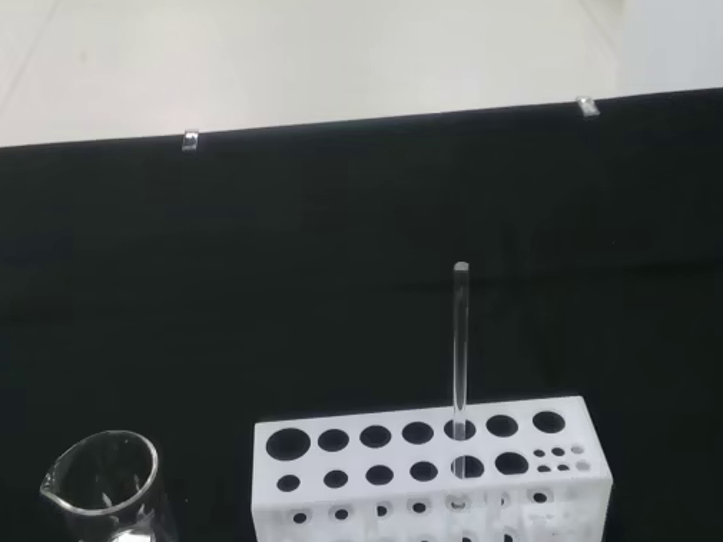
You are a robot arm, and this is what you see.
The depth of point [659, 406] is 711mm.
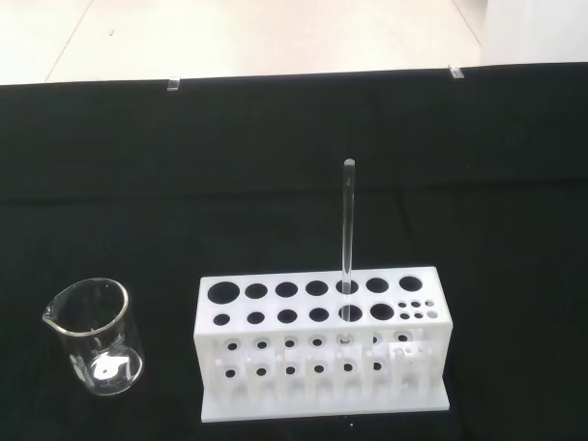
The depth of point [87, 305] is 566mm.
